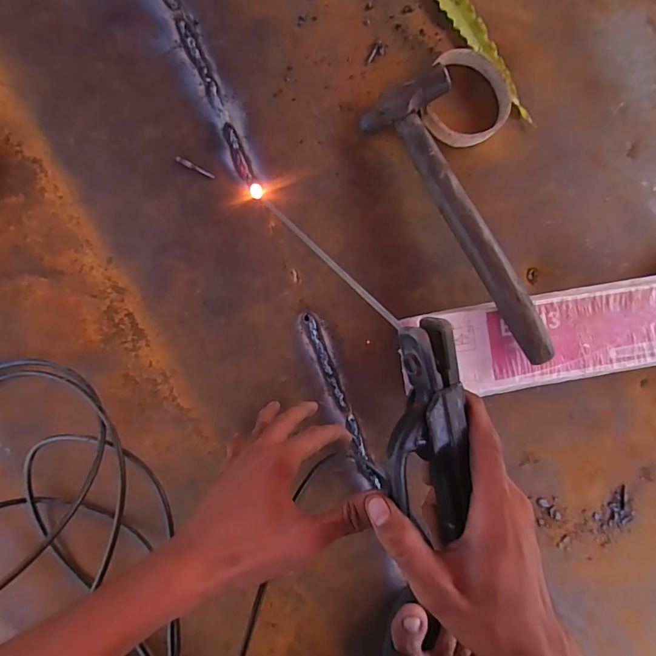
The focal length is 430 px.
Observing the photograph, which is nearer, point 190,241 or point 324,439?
point 324,439

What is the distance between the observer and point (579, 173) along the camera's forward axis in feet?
1.480

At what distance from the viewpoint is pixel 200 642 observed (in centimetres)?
42.3

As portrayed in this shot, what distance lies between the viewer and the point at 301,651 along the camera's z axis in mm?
432

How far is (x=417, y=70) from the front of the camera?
438 mm

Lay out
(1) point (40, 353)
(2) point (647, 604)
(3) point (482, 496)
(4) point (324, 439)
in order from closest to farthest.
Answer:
(3) point (482, 496), (4) point (324, 439), (1) point (40, 353), (2) point (647, 604)

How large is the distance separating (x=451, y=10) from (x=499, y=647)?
1.750ft

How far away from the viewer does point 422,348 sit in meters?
0.250

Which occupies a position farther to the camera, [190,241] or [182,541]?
[190,241]

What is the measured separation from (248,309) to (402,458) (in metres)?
0.219

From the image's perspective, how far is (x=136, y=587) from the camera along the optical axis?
0.816 feet

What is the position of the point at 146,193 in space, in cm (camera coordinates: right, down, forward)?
(-16.8, -12.5, 40.0)

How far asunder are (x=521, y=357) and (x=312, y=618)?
1.075 feet

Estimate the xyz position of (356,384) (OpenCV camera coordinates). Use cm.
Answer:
(2.8, 5.6, 43.0)

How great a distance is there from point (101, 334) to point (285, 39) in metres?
0.333

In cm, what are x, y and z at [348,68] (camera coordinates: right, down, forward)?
(2.1, -25.9, 43.2)

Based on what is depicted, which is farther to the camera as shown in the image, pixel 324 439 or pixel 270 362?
pixel 270 362

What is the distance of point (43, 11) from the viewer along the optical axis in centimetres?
38.4

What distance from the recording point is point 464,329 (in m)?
0.403

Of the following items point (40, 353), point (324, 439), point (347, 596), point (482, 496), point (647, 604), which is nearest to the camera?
point (482, 496)

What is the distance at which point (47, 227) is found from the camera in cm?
39.4

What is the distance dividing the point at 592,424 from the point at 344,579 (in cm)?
30.7

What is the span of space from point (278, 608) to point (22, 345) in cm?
34.5
